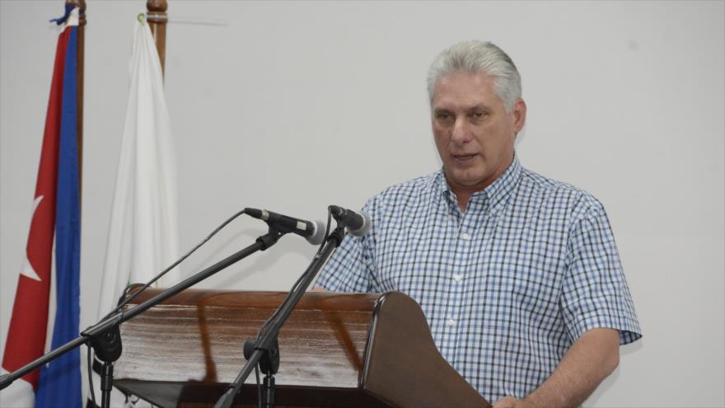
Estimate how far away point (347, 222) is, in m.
2.888
